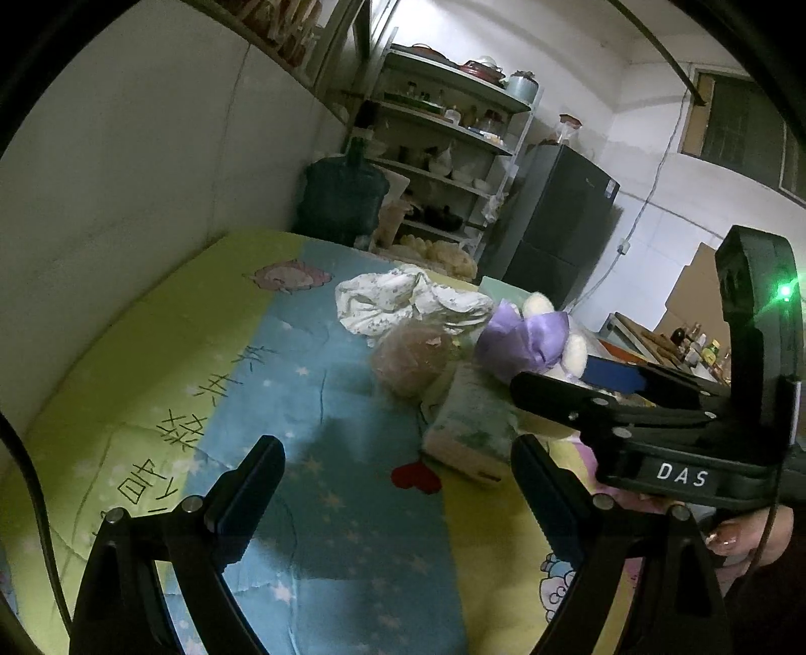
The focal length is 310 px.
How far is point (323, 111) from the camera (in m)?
0.680
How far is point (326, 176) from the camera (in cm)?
78.3
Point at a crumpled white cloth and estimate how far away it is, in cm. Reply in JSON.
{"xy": [403, 303], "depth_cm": 18.5}
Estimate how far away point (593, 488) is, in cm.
18.4
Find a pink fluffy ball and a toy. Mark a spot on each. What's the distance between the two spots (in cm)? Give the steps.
Pink fluffy ball: pixel (411, 361), depth ~ 18.0 cm
Toy: pixel (529, 338), depth ~ 16.9 cm
Offset across the image ~ 7.0 cm
Depth offset = 18.0 - 16.9 = 1.1 cm
Distance = sqrt(offset across the image**2 + depth offset**2) = sqrt(7.0**2 + 1.1**2) = 7.1 cm
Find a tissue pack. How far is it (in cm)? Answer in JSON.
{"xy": [474, 429], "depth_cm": 16.0}
